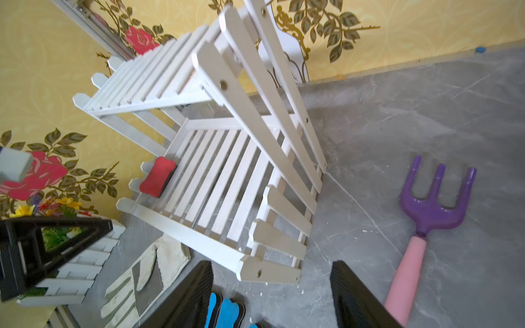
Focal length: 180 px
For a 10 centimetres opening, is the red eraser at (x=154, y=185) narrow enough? yep
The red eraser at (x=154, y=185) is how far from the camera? about 34.2 centimetres
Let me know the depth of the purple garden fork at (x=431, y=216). about 25.9 centimetres
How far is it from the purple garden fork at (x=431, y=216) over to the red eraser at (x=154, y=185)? about 44.9 centimetres
